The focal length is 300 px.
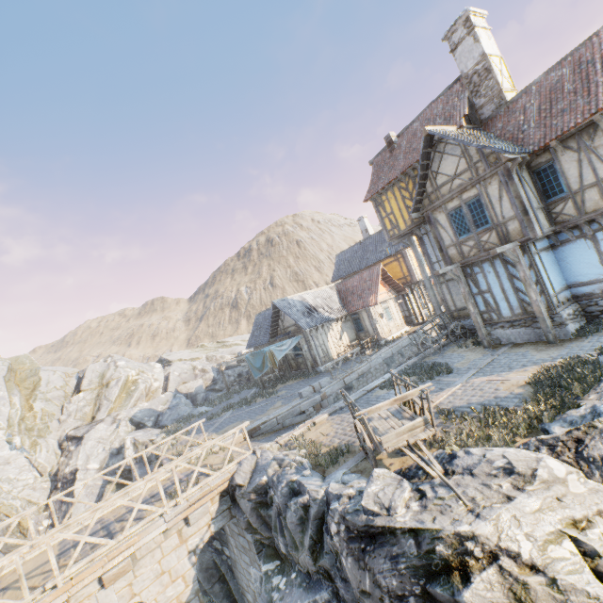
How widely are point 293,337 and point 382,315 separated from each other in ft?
24.4

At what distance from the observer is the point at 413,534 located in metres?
4.96

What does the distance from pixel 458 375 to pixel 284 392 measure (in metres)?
11.8

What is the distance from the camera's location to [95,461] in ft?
69.4

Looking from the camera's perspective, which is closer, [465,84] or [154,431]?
[465,84]

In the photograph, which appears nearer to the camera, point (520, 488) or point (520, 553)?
point (520, 553)

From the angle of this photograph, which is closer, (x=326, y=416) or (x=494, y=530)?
(x=494, y=530)

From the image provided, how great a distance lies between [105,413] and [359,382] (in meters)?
20.5

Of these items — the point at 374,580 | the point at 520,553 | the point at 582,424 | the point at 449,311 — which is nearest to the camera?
the point at 520,553

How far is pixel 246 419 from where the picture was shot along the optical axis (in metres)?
16.9

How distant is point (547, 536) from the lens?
436cm

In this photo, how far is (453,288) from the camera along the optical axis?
17.2 meters

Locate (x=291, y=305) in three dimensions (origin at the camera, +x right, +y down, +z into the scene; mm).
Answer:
(-805, 345, 24531)

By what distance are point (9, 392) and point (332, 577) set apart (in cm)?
2911

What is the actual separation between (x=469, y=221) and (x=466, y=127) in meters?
4.92

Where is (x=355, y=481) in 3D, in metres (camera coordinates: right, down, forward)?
(1.25, 4.16, 6.95)

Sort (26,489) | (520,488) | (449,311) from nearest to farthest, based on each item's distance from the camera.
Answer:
(520,488) < (449,311) < (26,489)

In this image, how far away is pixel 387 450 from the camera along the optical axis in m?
6.70

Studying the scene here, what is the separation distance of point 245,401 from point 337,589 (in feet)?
50.3

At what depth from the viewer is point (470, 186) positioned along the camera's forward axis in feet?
41.4

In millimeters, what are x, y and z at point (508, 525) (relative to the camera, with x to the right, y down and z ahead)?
(3057, 3308, 4457)

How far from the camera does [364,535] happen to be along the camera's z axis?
5.63 meters

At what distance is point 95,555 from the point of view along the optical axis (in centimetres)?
757
